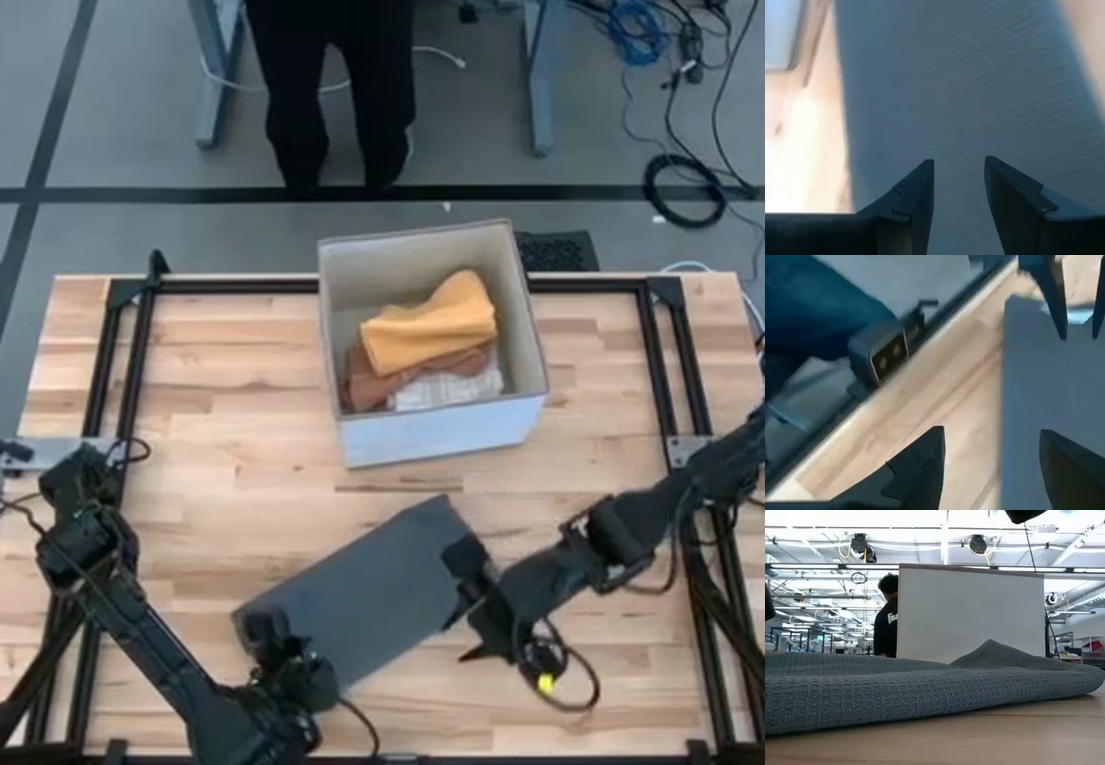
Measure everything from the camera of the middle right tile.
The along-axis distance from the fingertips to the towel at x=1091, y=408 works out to 6.3 inches.
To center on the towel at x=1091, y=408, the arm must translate right.
